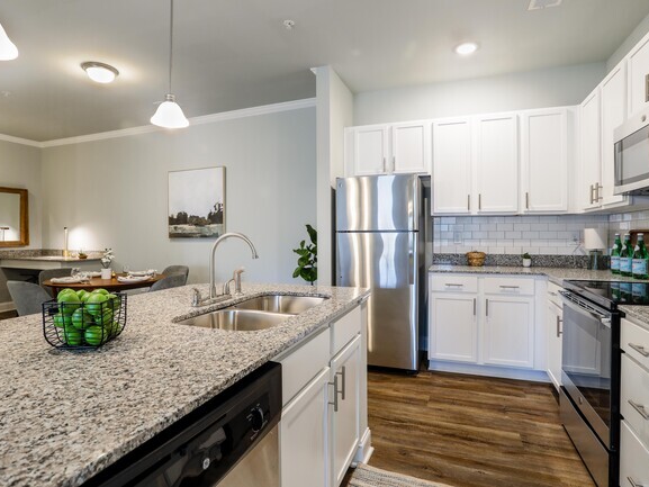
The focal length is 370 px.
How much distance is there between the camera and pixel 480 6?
2508 millimetres

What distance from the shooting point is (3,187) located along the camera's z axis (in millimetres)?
5591

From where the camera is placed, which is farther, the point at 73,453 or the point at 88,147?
the point at 88,147

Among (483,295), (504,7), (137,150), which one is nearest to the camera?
(504,7)

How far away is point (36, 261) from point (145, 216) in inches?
65.2

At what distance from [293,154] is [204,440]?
154 inches

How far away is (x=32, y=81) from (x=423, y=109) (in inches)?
155

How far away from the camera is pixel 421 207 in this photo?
3357 millimetres

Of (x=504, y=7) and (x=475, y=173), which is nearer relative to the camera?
(x=504, y=7)

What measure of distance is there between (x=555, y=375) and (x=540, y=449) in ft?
2.78

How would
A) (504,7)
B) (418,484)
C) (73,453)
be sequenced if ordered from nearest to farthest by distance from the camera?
(73,453) → (418,484) → (504,7)

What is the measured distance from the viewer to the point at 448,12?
258cm

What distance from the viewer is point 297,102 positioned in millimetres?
4278

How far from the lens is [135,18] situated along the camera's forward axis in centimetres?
264

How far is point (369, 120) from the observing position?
13.1ft

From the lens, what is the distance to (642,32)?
2652 millimetres

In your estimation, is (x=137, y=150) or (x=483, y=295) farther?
(x=137, y=150)

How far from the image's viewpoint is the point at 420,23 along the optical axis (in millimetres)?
2705

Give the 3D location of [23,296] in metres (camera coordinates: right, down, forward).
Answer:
(-2.33, 0.41, 2.85)

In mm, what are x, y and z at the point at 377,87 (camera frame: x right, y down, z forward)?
(544, -1613, 3838)

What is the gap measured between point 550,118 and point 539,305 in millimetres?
1575

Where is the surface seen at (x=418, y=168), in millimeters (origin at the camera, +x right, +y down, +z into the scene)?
(888, -709, 3504)

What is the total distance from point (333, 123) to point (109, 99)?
8.68ft
